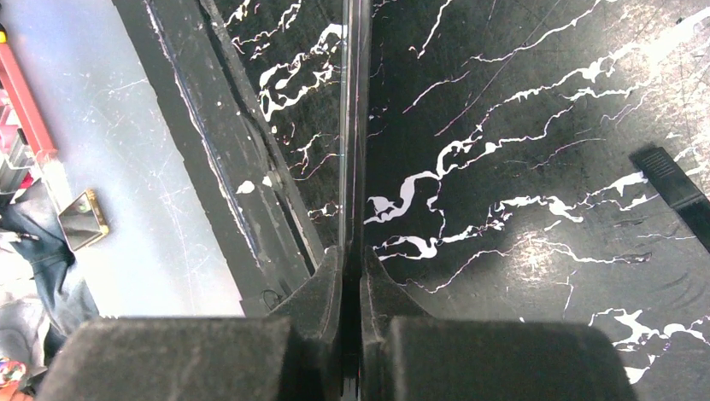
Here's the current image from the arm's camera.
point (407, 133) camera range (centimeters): 27.5
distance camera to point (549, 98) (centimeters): 21.9
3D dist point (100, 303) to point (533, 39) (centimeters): 81.6
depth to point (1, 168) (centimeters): 76.7
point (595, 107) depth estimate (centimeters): 20.8
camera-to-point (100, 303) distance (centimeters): 69.9
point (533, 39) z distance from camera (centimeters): 21.7
